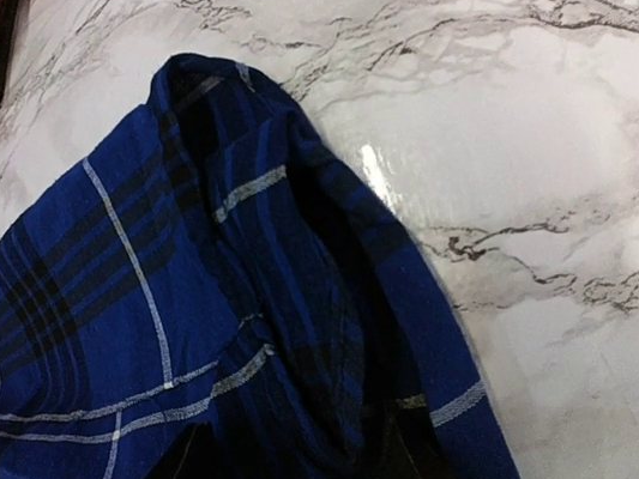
lens-to-spot at (221, 175) distance	3.9 inches.
real distance the spot at (30, 168) to the spot at (390, 0)	7.2 inches.
distance between the spot at (385, 313) and the spot at (221, 175)	2.0 inches.
the spot at (91, 458) to the spot at (385, 313) depth separation	1.1 inches.
farther from camera (the spot at (16, 169) vs the spot at (368, 185))	The spot at (16, 169).
the spot at (30, 168) depth	6.7 inches.
